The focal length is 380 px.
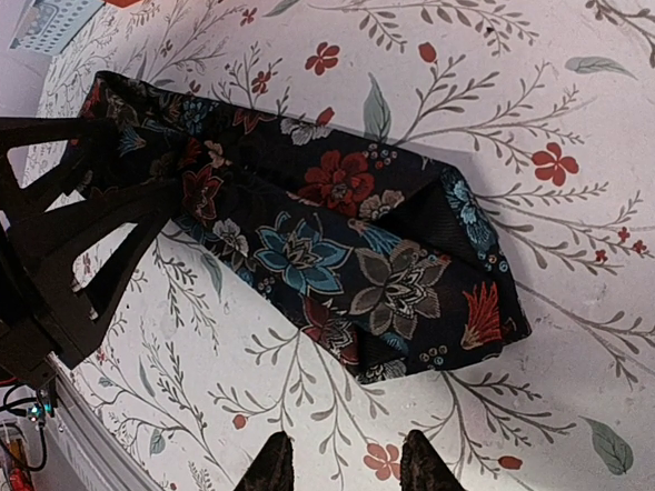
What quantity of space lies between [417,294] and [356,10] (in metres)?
0.123

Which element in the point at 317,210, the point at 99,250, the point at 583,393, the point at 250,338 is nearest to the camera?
the point at 583,393

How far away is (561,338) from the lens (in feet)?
0.326

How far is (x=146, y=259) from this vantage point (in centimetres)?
22.0

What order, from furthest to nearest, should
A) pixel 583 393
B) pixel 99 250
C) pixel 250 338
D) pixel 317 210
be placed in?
pixel 99 250 > pixel 250 338 > pixel 317 210 > pixel 583 393

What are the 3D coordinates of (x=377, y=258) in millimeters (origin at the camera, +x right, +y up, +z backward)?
(16, -4, -121)

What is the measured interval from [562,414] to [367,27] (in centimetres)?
16.3

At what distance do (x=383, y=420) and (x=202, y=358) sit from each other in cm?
10.3

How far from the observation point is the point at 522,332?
10.2 centimetres

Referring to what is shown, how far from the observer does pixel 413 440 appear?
3.22 inches

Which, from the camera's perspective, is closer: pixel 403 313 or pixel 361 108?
pixel 403 313

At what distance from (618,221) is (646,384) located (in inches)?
2.06

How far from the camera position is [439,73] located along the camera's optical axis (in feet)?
0.407

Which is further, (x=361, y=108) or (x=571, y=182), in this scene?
(x=361, y=108)

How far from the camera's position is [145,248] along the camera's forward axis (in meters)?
0.150

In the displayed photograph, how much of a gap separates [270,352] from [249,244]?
0.159ft

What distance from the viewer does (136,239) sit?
0.147m

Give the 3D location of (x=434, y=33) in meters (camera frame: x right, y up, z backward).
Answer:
(0.040, 0.081, -0.125)

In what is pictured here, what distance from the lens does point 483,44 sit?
115 millimetres

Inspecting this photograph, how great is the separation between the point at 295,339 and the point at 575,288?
0.108 meters

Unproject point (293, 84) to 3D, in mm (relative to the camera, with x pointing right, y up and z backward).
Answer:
(-16, 72, -161)

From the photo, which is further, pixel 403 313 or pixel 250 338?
pixel 250 338

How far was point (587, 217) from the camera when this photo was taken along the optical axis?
0.097 meters
